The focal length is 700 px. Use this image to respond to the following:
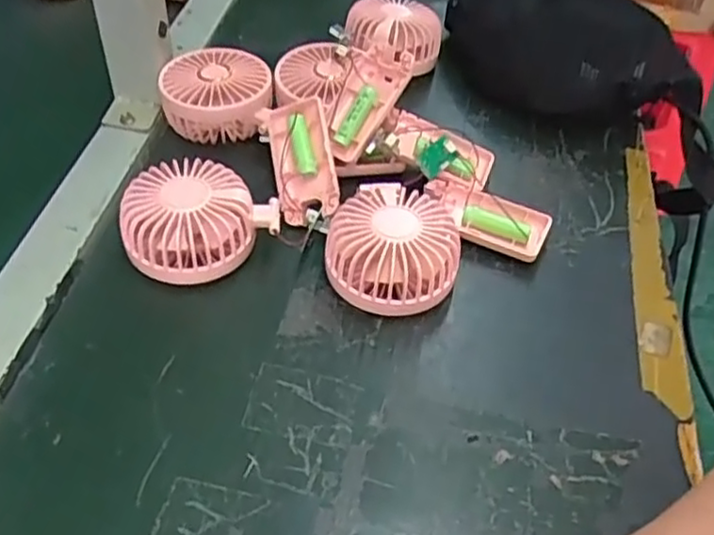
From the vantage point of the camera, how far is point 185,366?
42.1 centimetres

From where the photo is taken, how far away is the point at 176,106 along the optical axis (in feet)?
1.763

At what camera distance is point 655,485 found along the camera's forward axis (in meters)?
0.382

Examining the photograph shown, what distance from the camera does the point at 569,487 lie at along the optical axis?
38.1 cm

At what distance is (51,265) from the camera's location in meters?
0.464

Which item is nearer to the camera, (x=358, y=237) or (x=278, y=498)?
(x=278, y=498)

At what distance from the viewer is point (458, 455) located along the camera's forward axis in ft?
1.290

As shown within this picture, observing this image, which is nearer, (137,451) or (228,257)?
(137,451)

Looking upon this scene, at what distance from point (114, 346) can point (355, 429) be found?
15.6cm

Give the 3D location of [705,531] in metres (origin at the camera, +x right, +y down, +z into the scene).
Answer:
(0.143, 0.108, 0.288)

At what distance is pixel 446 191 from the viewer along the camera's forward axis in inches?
20.71

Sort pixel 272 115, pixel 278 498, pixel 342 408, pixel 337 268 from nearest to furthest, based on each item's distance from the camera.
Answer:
1. pixel 278 498
2. pixel 342 408
3. pixel 337 268
4. pixel 272 115

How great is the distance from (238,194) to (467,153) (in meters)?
0.188

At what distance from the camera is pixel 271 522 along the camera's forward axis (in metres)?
0.363

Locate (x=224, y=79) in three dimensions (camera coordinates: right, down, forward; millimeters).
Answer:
(-105, -149, 557)

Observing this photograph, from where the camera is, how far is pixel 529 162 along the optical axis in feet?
1.876

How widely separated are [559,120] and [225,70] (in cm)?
27.9

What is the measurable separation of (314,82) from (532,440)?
323 mm

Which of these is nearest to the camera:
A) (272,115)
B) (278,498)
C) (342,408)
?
(278,498)

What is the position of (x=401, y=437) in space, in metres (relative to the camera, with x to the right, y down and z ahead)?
(0.025, 0.097, 0.399)

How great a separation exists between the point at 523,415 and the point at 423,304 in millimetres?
92

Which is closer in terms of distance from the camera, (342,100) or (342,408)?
(342,408)

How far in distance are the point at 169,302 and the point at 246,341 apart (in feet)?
0.199
